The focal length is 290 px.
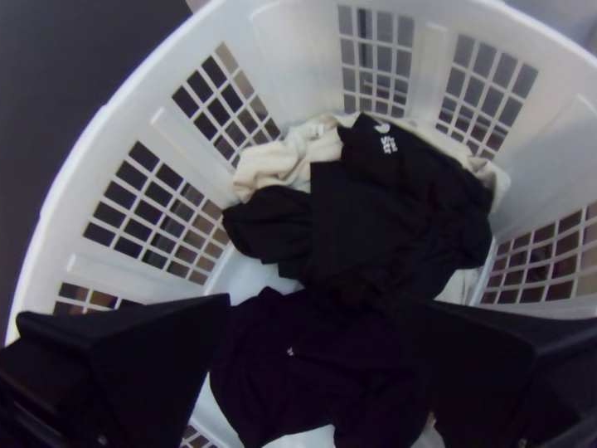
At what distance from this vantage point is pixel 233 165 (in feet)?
1.045

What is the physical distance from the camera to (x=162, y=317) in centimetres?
6.5

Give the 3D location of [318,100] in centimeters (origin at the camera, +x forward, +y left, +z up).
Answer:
(33.8, -2.4, 15.6)

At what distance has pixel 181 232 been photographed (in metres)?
0.304

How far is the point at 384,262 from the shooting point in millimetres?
274

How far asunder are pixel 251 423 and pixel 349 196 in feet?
0.952

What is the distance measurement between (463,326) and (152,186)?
0.273 m

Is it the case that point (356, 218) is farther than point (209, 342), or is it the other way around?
point (356, 218)

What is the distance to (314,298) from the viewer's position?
0.315 m

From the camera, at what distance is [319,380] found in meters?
0.272

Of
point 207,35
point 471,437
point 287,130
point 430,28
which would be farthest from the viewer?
point 287,130

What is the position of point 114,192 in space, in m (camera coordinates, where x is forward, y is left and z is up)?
(0.220, 0.168, 0.029)

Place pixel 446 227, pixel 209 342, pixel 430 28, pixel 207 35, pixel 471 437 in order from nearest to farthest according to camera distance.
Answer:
1. pixel 471 437
2. pixel 209 342
3. pixel 430 28
4. pixel 207 35
5. pixel 446 227

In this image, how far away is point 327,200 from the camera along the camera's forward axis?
0.295 metres

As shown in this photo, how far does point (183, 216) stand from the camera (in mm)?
298

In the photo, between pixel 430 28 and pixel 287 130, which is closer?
pixel 430 28

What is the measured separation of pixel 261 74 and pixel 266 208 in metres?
0.154

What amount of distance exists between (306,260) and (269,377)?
143mm

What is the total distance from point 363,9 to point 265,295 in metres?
0.327

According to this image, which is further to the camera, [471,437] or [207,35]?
[207,35]

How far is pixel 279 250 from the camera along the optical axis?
0.305 m

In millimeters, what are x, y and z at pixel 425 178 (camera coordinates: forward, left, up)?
(275, -132, 48)

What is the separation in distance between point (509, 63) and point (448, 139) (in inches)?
4.90
